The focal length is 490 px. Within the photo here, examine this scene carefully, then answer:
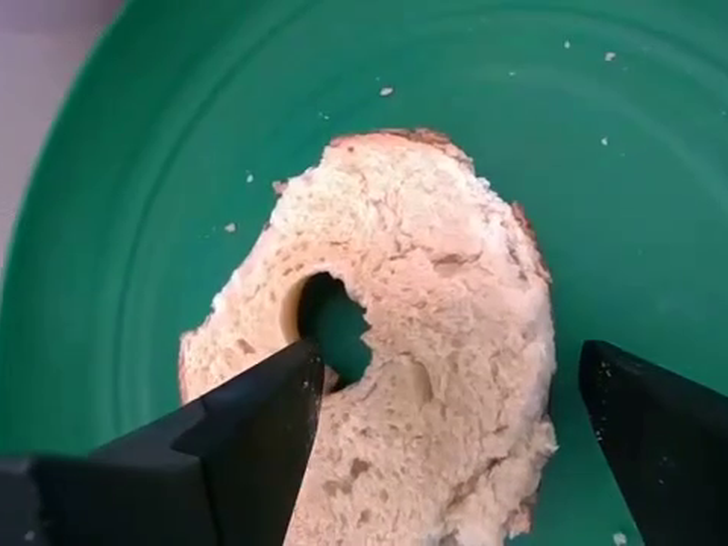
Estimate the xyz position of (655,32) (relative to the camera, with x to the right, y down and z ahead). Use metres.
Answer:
(0.064, -0.053, 0.103)

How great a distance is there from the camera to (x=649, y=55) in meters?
0.103

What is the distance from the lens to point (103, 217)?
15.4 cm

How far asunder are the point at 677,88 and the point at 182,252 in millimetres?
139

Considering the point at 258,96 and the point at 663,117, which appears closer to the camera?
the point at 663,117

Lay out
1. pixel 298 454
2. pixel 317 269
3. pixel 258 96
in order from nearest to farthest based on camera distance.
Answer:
1. pixel 298 454
2. pixel 317 269
3. pixel 258 96

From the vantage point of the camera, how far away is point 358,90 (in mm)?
137

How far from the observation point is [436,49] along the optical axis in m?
0.127

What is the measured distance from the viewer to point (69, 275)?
0.495 feet

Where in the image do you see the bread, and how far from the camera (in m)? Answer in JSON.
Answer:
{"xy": [404, 349], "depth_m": 0.096}

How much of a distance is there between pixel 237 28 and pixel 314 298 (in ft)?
0.273

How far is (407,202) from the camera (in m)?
0.102

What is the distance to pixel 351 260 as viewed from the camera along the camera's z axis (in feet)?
0.354

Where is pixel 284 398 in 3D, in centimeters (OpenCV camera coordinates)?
(-1.3, 2.1, 8.4)

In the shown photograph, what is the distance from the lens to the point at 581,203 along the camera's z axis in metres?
0.108

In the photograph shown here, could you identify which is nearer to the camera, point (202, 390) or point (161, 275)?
point (202, 390)

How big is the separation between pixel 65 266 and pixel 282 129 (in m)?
0.074

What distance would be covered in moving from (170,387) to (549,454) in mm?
111
